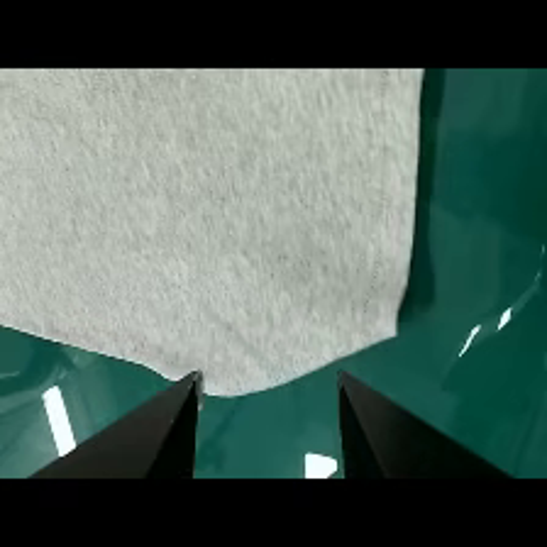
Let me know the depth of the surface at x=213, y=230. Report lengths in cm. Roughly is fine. Approx. 27 cm
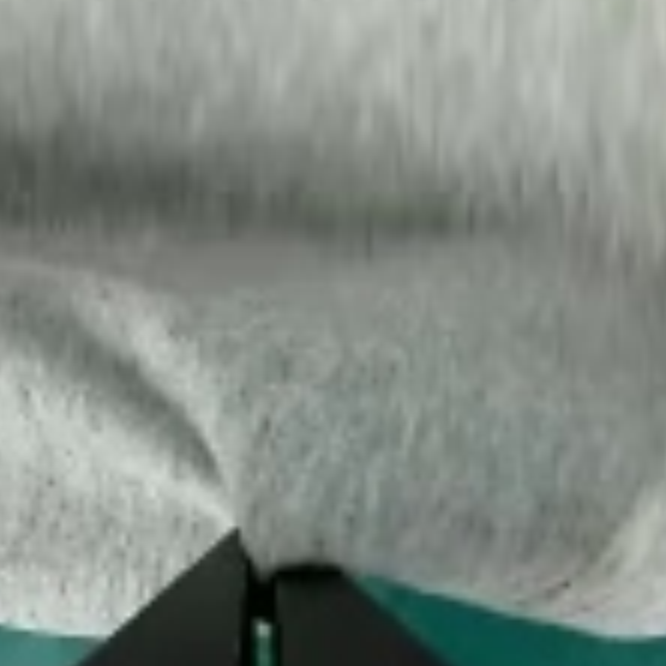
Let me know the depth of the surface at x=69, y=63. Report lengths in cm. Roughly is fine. Approx. 25 cm
